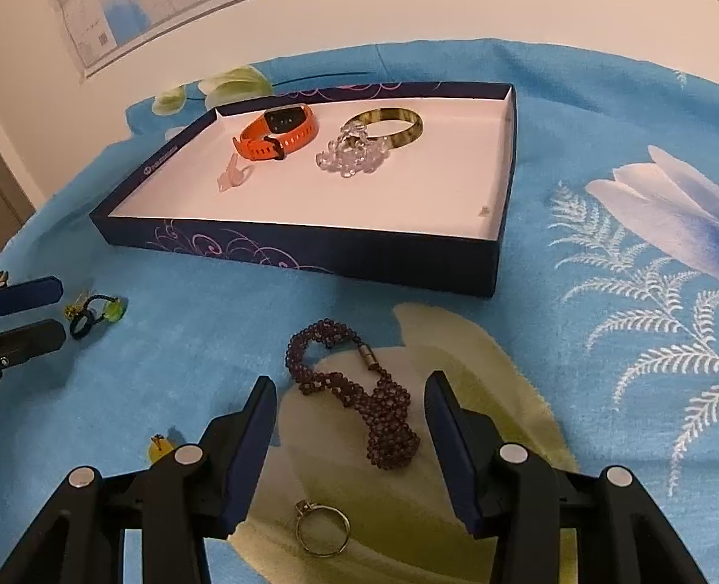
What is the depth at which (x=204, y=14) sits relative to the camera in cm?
35.3

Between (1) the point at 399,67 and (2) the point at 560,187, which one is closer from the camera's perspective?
(2) the point at 560,187

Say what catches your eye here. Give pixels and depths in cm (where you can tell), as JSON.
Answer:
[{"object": "gold bangle", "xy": [389, 127]}, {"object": "dark red bead bracelet", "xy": [371, 400]}, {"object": "yellow-stone ring", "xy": [158, 448]}, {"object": "dark blue tray", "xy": [298, 253], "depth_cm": 17.4}, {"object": "orange watch", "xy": [280, 130]}, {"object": "silver ring", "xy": [321, 525]}]

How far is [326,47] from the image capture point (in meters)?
0.355

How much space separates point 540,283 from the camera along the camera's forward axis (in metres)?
0.151

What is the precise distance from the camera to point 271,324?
0.168m

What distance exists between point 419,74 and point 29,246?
48.3 centimetres

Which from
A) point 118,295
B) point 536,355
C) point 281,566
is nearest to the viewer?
point 281,566

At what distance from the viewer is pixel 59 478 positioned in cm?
12.7

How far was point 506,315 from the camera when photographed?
0.144 m

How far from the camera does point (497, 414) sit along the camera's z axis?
0.118 meters

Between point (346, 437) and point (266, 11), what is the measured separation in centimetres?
44.5

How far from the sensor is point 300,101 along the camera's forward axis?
12.10 inches

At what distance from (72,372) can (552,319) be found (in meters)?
0.258

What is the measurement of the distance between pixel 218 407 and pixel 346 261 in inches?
3.34

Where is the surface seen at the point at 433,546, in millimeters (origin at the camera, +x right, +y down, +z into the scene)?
(23, 78, 94)

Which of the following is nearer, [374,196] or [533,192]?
[533,192]

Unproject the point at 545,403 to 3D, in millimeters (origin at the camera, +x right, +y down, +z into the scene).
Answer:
(66, 39, 116)
